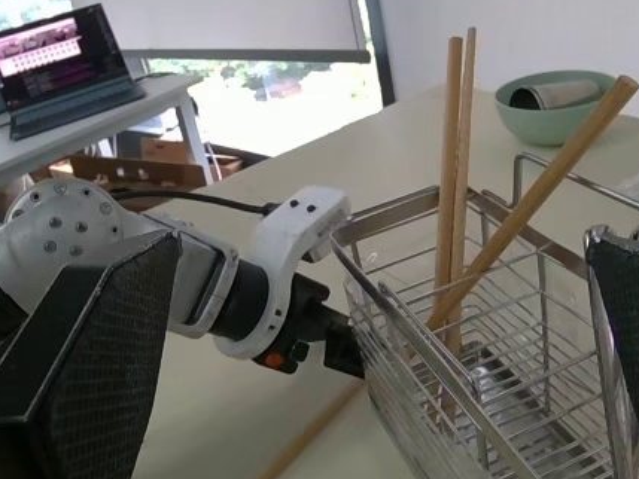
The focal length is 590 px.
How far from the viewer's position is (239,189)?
0.765 meters

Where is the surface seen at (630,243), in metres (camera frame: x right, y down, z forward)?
(0.050, 0.001, 0.096)

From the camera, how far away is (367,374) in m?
0.378

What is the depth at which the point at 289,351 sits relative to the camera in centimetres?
36.7

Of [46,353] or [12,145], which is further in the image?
[12,145]

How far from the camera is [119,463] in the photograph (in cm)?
7.3

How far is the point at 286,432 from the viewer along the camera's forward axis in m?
0.399

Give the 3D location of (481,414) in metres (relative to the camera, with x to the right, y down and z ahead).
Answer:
(0.059, 0.064, 0.218)

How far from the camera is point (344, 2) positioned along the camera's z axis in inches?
45.03

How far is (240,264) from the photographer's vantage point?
13.25 inches

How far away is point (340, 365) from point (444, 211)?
11.7 cm

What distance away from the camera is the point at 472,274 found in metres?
0.298

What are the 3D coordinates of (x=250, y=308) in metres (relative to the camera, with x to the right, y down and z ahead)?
(-0.039, 0.039, 0.332)

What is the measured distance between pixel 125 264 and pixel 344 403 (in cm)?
35.2

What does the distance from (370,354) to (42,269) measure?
18.2 cm

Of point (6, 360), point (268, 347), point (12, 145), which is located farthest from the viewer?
point (12, 145)

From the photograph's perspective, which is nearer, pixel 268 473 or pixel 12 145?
pixel 268 473

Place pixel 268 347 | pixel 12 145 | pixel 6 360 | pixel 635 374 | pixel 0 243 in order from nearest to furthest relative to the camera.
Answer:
pixel 6 360
pixel 635 374
pixel 0 243
pixel 268 347
pixel 12 145

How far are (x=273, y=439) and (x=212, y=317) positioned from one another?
0.409 feet

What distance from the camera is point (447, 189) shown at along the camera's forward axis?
353 mm

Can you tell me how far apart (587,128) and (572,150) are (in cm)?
1.1

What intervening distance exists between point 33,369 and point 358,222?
0.265m
